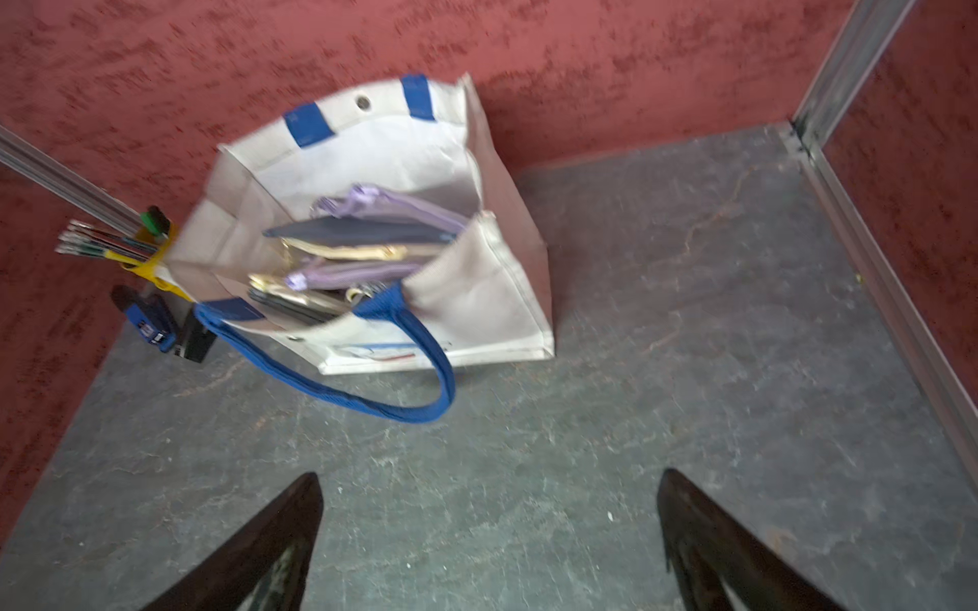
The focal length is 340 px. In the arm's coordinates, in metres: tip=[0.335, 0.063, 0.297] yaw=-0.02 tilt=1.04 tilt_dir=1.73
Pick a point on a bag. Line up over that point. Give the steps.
Bag: pixel (399, 136)
Where the gripper would land: (568, 517)
Error right in the picture ~ -0.117 m
Error up in the picture ~ 0.307 m
Picture right, in the arm's axes = (cos(yaw), sin(yaw)) = (cos(-0.02), sin(-0.02)) = (1.000, -0.020)
Picture up, in the arm's axes = (-sin(yaw), cos(yaw)) = (0.020, 1.000)
Move = error right * picture right + error up * picture up = -0.117 * (1.000, -0.020) + 0.307 * (0.020, 1.000) = (-0.111, 0.309) m
New position = tip + move = (0.335, 0.063) + (-0.111, 0.309) = (0.224, 0.372) m
Distance to move = sqrt((-0.111)**2 + 0.309**2) = 0.328 m
Lined up to begin with (within 0.02 m)? 0.328 >= 0.02, so no
